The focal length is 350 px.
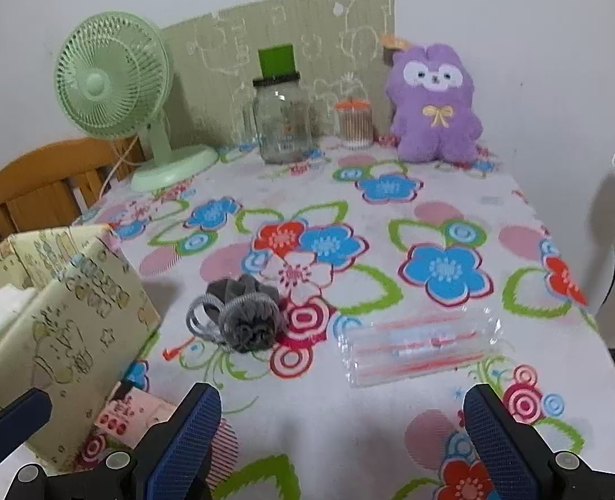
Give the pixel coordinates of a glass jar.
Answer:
(282, 121)

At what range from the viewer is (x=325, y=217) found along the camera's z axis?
0.379m

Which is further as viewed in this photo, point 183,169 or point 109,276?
point 183,169

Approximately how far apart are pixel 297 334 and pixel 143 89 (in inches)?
16.94

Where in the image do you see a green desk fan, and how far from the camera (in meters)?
[115,87], 0.417 meters

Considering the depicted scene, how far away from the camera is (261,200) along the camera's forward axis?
43.8 cm

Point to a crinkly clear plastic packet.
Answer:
[417,345]

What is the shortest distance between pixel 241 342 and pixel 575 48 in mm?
709

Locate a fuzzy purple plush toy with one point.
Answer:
[434, 107]

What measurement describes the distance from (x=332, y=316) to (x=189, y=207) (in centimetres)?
30.1

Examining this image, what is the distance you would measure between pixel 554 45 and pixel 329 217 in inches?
21.11

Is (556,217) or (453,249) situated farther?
(556,217)

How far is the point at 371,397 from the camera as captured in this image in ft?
0.634

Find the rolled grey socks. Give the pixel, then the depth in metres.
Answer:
(239, 316), 0.219 metres

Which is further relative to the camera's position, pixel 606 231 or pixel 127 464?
pixel 606 231

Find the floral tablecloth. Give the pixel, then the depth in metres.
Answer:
(344,450), 0.168 metres

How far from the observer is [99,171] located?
755 mm

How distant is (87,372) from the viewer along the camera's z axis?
192 mm

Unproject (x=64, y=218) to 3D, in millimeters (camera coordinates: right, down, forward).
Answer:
(-724, -117, 856)

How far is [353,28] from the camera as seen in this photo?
51.8cm

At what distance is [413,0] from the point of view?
0.465 meters

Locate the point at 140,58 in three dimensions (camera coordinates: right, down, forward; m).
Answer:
(-0.241, -0.279, 0.404)

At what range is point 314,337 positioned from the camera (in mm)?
241
